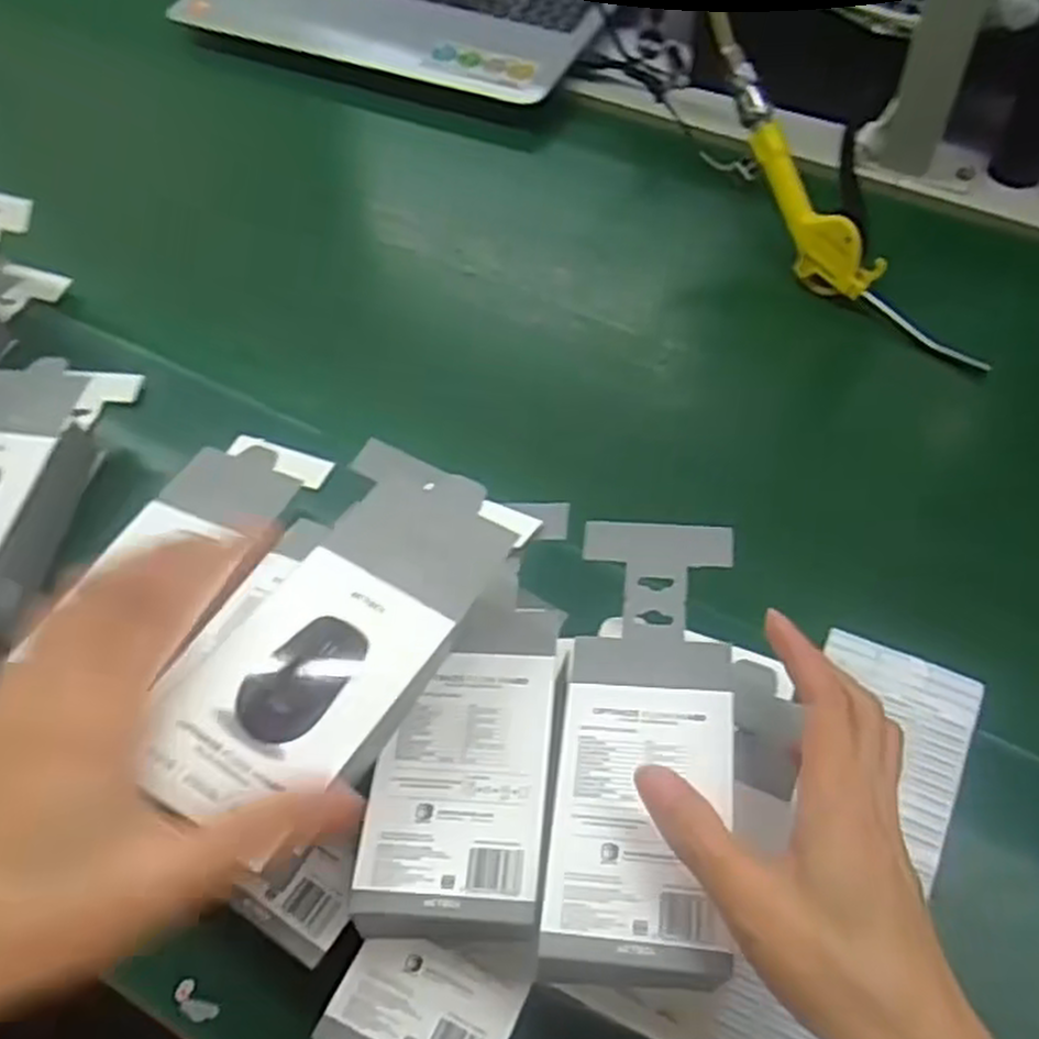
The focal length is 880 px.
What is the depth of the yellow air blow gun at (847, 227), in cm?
60.4
